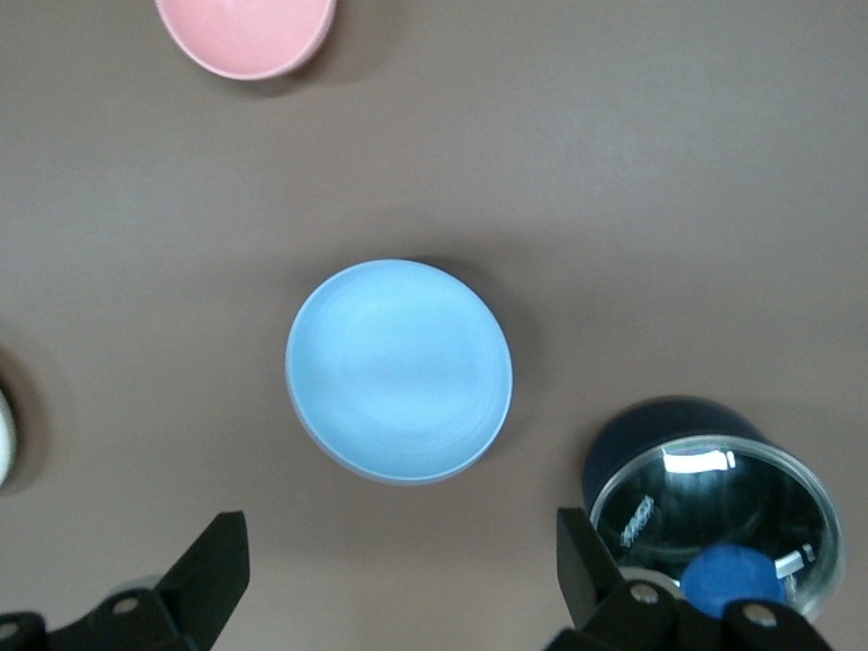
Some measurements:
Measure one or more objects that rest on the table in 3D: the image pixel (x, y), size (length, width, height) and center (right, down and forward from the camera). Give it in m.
1. blue plate: [398, 370]; [0.196, 0.192, 0.026]; [-0.032, 0.043, 0.468] m

